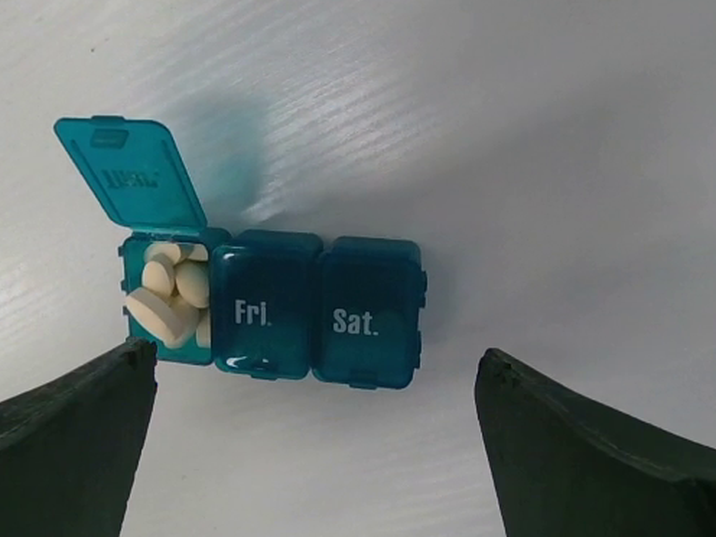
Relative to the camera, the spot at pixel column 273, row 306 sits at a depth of 0.15m.
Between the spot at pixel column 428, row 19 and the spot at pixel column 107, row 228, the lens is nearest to the spot at pixel column 428, row 19.
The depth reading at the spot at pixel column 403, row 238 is 0.17m.
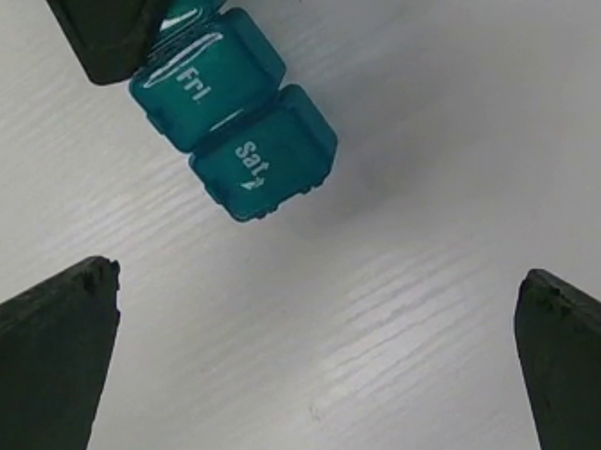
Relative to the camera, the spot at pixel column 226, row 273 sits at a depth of 0.27m.
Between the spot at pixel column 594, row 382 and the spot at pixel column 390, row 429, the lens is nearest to the spot at pixel column 594, row 382.
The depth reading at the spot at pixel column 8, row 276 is 0.28m.
